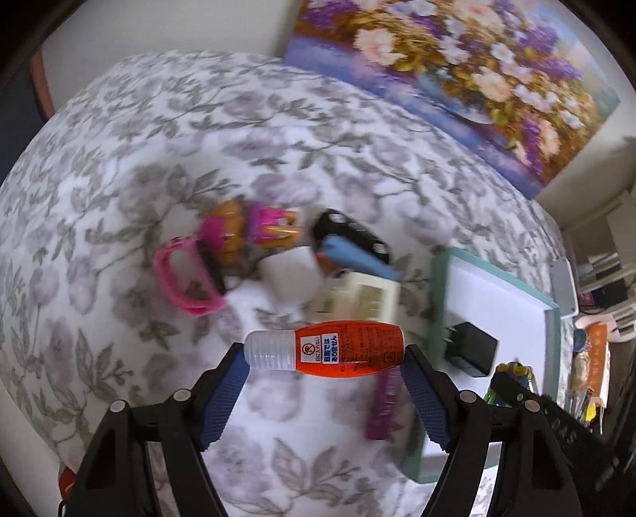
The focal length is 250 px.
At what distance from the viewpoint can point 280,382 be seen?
0.582 ft

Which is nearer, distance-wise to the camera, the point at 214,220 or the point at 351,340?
the point at 351,340

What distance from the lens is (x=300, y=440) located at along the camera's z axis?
166 millimetres

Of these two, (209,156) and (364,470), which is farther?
(209,156)

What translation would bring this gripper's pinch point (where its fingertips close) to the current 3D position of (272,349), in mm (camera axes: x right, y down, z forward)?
(-22, -4, -26)

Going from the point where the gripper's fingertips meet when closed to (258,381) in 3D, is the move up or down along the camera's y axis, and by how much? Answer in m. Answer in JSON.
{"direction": "down", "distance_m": 0.044}

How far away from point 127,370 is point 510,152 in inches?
25.56

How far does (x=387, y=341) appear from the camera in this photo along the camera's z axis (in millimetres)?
109

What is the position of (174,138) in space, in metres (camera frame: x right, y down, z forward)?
(-0.178, -0.171, 0.219)

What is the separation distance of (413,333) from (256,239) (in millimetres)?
164

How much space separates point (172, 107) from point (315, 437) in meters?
0.43

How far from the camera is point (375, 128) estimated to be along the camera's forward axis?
297 mm

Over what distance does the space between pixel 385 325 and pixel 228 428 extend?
0.15m

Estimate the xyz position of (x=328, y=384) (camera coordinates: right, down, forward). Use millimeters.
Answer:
(5, 85, 186)

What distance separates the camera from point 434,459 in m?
0.18

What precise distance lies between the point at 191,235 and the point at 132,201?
8.8 centimetres

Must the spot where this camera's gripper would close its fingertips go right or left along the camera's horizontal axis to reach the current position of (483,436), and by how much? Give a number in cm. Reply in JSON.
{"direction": "right", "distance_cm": 4.9}

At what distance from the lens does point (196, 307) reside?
0.539 ft

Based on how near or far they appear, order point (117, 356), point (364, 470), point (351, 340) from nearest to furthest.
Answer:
1. point (351, 340)
2. point (117, 356)
3. point (364, 470)

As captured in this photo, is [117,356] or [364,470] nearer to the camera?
[117,356]

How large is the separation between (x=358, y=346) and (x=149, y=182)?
25.5 centimetres

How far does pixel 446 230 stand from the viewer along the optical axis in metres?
0.27

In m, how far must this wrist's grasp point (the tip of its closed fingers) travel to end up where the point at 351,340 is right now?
0.03

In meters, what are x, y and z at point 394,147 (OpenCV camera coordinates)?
(0.095, -0.173, 0.277)

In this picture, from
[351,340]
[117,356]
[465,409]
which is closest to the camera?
[465,409]

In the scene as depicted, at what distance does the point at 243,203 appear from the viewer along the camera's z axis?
0.21 meters

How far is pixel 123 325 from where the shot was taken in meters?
0.15
